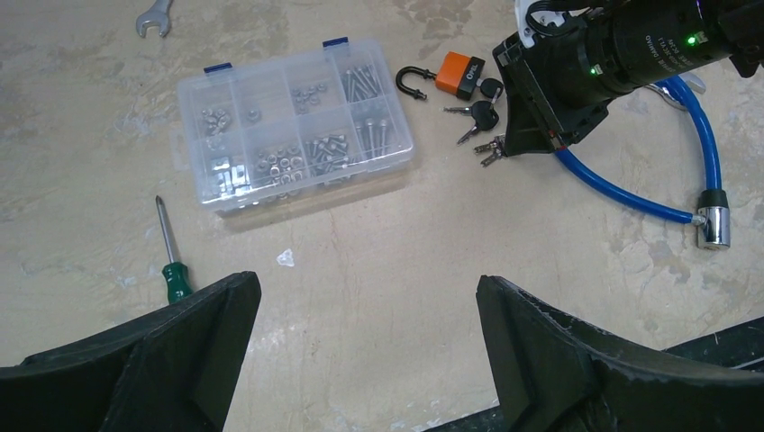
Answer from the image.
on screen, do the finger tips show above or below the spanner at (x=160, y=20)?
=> Below.
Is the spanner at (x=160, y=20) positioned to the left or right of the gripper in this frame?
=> left
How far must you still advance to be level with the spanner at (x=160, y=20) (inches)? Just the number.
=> 14.6
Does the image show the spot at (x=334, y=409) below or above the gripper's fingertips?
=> Below.
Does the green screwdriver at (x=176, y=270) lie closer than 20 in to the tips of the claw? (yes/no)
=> Yes.
